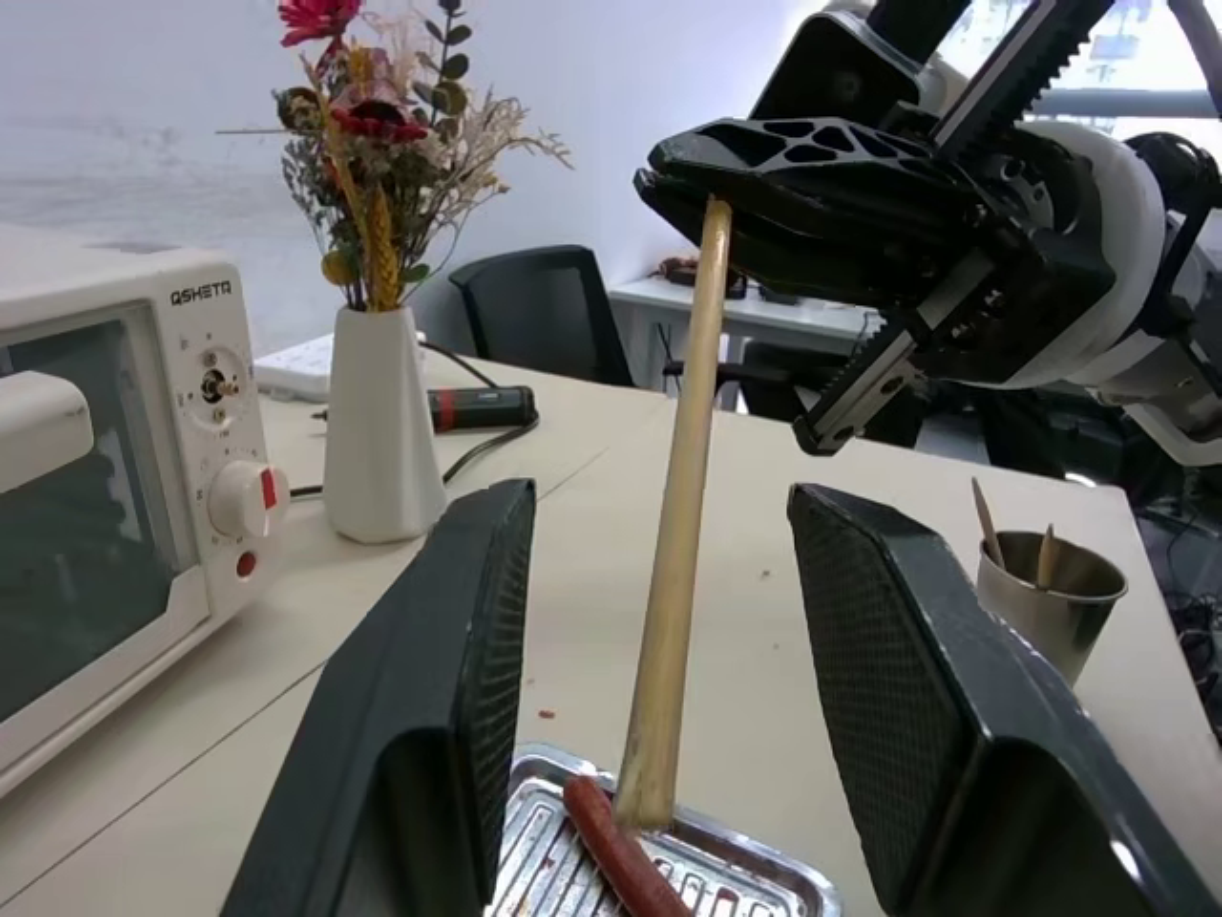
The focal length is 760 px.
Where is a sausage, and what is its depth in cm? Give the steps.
Location: (621, 858)
Edge pixels: (600, 869), (637, 842)
Apparent span = sqrt((637 - 600)**2 + (869 - 842)**2) = 46 px
True span ~ 1.6 cm
Distance from the camera = focal length * true span / apparent span = 760 * 1.6 / 46 = 26.4 cm
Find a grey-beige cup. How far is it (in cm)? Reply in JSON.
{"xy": [1058, 619], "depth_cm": 33.5}
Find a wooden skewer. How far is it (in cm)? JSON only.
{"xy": [652, 749], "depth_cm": 7.2}
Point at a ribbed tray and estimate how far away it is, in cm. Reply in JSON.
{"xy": [722, 874], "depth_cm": 27.0}
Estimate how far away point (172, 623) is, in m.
0.327
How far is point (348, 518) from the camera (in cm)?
48.3
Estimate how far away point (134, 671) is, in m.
0.311
